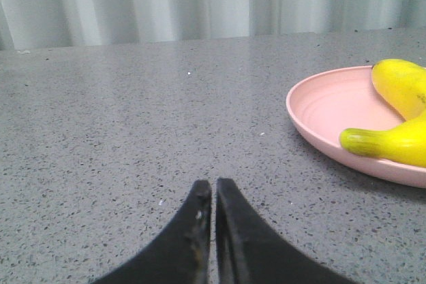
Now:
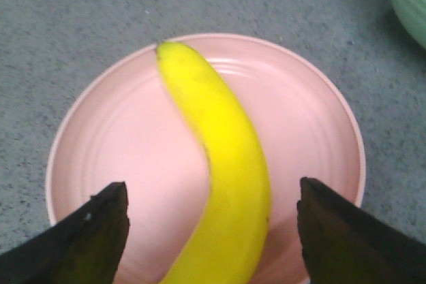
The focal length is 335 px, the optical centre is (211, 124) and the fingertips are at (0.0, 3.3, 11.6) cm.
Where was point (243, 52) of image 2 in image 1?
out of view
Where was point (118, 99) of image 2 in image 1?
[328, 91]
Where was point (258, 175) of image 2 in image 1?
out of view
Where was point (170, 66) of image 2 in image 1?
[388, 64]
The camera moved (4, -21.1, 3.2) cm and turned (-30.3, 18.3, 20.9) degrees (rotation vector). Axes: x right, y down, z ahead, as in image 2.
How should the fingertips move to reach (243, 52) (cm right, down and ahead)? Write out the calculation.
In image 1: out of view, so can't triangulate
Estimated depth ~ 27.2 cm
Right of the camera = (x - centre x) * depth / focal length = (243 - 211) * 27.2 / 335 = 2.6 cm
Down from the camera = (y - centre y) * depth / focal length = (52 - 124) * 27.2 / 335 = -5.8 cm
From the fingertips = (right, down, depth) - fingertips = (2.6, -5.8, 27.2) - (0.0, 3.3, 11.6) = (2.6, -9.1, 15.6) cm
Between the fingers? no
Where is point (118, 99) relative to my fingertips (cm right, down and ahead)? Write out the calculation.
In image 1: (328, 91)
Lens distortion: small
With the camera's turn undone = (328, 91) rotated by (30.3, -18.3, -20.9) degrees = (171, -138)
Disparity in y = -138 - 99 = -237 px
Pixels from centre = -138 - 124 = -262 px
Depth = (focal length * move down - pixels from centre * move ahead) / disparity = (335 * (-21.1) - (-262) * 3.2) / (-237) = (-7068.5 - (-838.4)) / (-237) = -6230.1 / (-237) = 26.3 cm
Right of the camera = (x - centre x) * depth / focal length = (118 - 211) * 26.3 / 335 = -7.3 cm
Down from the camera = (y - centre y) * depth / focal length = (99 - 124) * 26.3 / 335 = -2.0 cm
From the fingertips = (right, down, depth) - fingertips = (-7.3, -2.0, 26.3) - (0.0, 3.3, 11.6) = (-7.3, -5.3, 14.7) cm
Between the fingers? no
